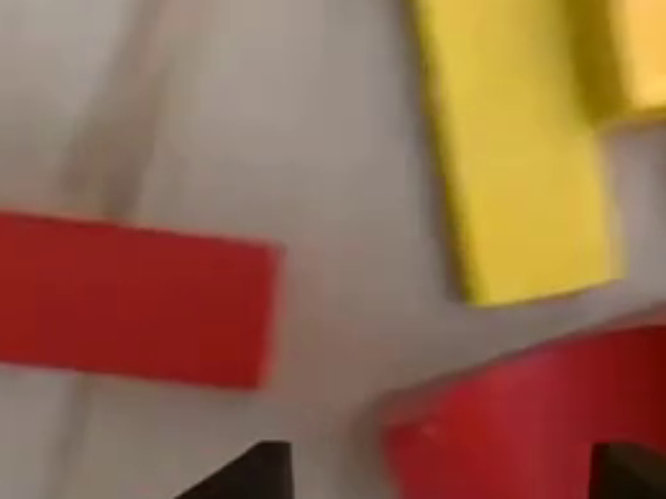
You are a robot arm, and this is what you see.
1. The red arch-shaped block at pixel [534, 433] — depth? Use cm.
13.1 centimeters
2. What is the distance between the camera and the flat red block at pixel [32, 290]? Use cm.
13.4 centimeters
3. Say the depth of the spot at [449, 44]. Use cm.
13.5 centimeters
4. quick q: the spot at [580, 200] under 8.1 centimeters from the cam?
no
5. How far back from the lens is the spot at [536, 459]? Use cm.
13.1 centimeters
